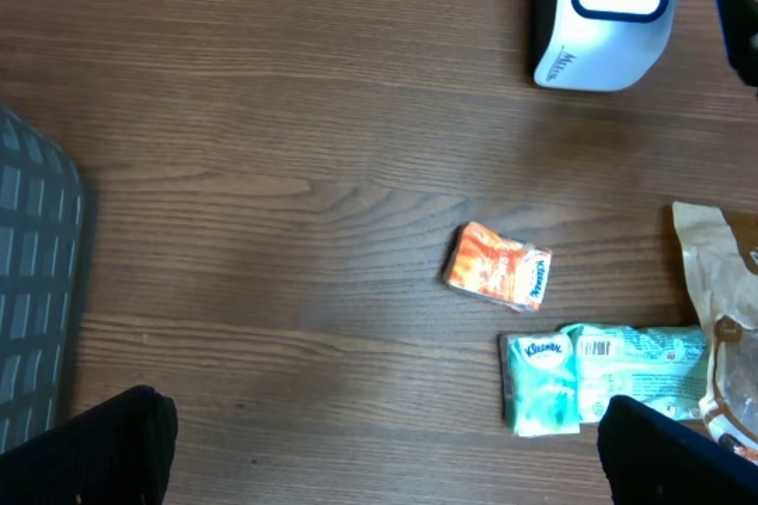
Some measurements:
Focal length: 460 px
which one closer to gripper, the brown pouch at (x=754, y=258) or the barcode label at (x=595, y=348)? Answer in a sentence.
Answer:
Pretty sure it's the barcode label.
left or right of the gripper, the orange box at (x=499, y=268)? Tell me briefly.
Answer:
Looks like right.
I need the approach-axis distance from the fingertips to the orange box at (x=499, y=268). Roughly is fine. Tell me briefly.
Answer:
Roughly 9 in.
